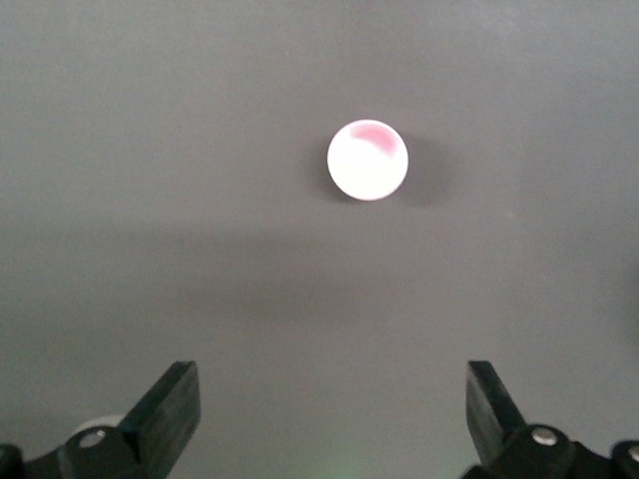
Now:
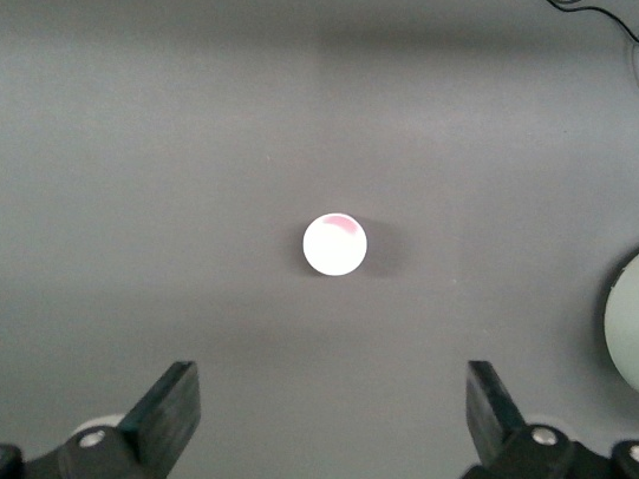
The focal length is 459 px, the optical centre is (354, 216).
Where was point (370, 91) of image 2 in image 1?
out of view
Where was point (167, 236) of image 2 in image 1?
[168, 150]
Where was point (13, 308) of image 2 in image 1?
[0, 229]
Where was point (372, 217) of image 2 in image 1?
[414, 131]
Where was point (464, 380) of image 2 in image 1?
[515, 332]
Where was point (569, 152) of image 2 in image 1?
out of view
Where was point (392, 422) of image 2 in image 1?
[427, 376]
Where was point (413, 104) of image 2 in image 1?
out of view
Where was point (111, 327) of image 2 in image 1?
[108, 254]
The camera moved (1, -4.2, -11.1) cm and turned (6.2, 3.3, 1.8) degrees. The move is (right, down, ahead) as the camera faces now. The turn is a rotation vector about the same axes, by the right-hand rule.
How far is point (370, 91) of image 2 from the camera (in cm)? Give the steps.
In image 1: out of view, so can't triangulate
Depth by eye: about 61.8 cm
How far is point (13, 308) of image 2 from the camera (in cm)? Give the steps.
In image 1: (0, 229)
Lens distortion: small
With the camera's turn undone = (0, 229) rotated by (-6.2, -3.3, -1.8) degrees = (-47, 293)
Shift in x = -47 - 13 = -60 px
Pixels from centre = -47 - 354 = -401 px
Depth = (focal length * move right - pixels from centre * move ahead) / shift = (459 * 1 - (-401) * (-11.1)) / (-60) = (459 - 4451.1) / (-60) = -3992.1 / (-60) = 66.5 cm
